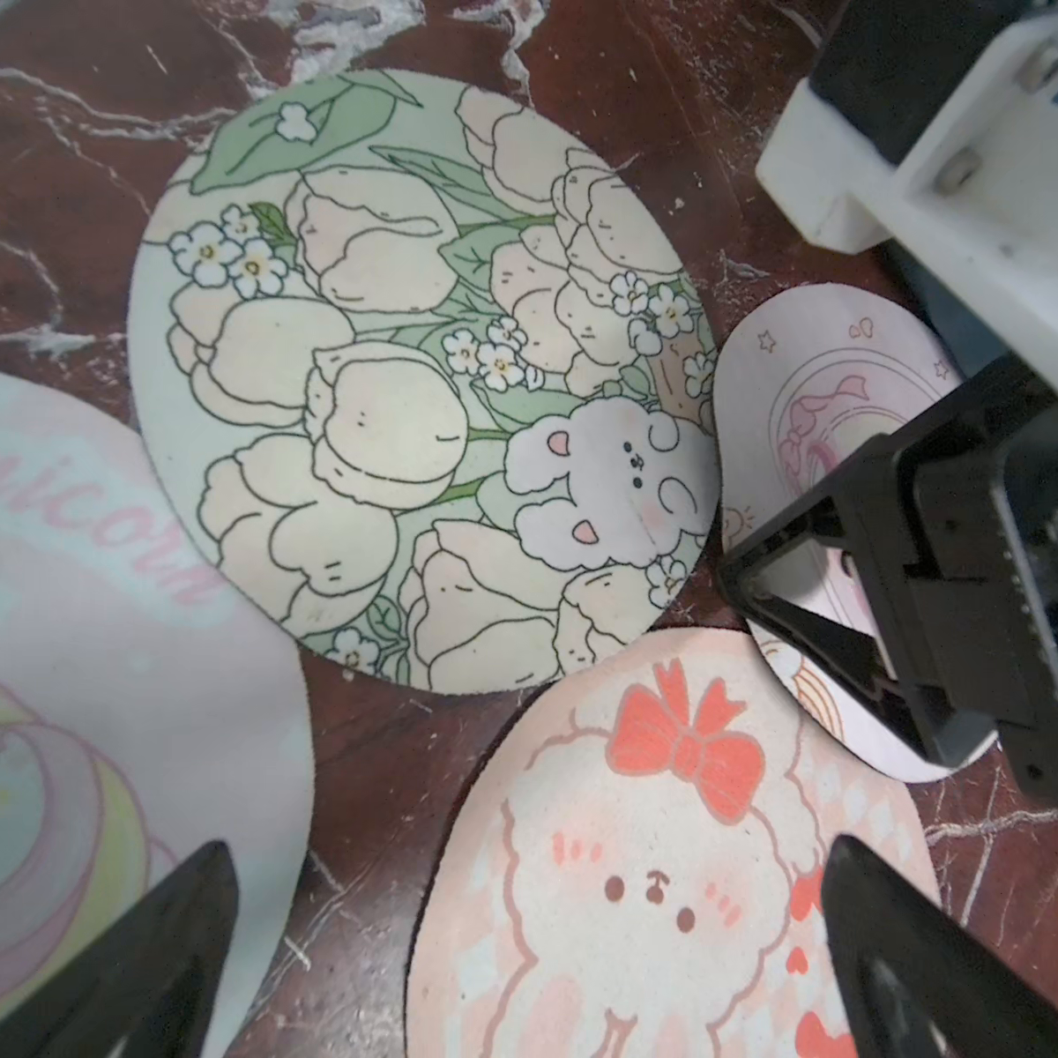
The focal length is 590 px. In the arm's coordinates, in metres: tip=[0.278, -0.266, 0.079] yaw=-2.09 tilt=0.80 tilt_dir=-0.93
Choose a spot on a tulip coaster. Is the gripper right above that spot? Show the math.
Tulip coaster: at (420, 336)
Going straight down, the gripper lands at: (434, 795)
Error right in the picture ~ -0.009 m
Error up in the picture ~ 0.119 m
Picture right, in the arm's axes = (cos(yaw), sin(yaw)) = (cos(-2.09), sin(-2.09)) = (-0.496, -0.868)
Picture up, in the arm's axes = (-sin(yaw), cos(yaw)) = (0.868, -0.496)
Move = error right * picture right + error up * picture up = -0.009 * (-0.496, -0.868) + 0.119 * (0.868, -0.496) = (0.108, -0.051) m
Goal = tip + move = (0.278, -0.266) + (0.108, -0.051) = (0.386, -0.317) m
Length of the move = sqrt(0.108**2 + (-0.051)**2) = 0.119 m
Lined up (within 0.02 m)? 0.119 >= 0.02, so no
